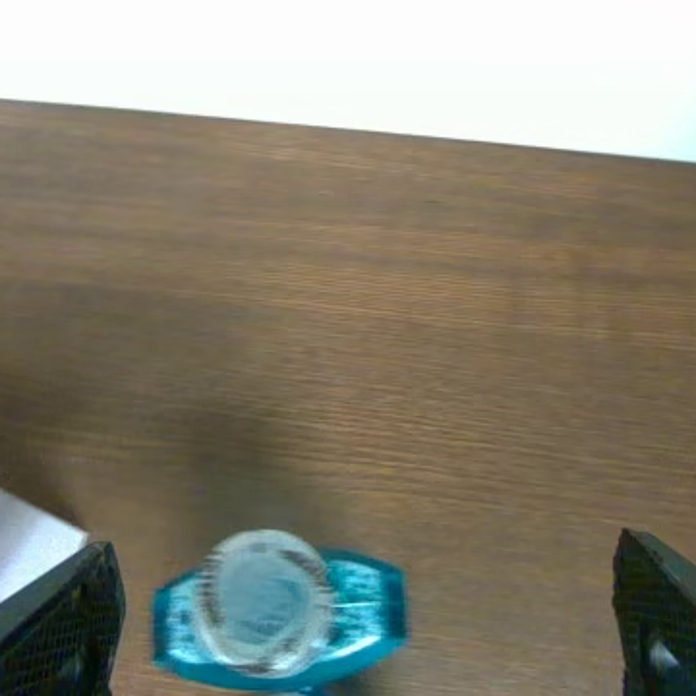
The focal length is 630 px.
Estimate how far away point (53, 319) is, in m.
0.371
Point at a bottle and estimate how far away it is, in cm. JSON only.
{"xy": [279, 619], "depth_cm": 14.0}
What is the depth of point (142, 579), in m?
0.307
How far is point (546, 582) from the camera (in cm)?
30.7
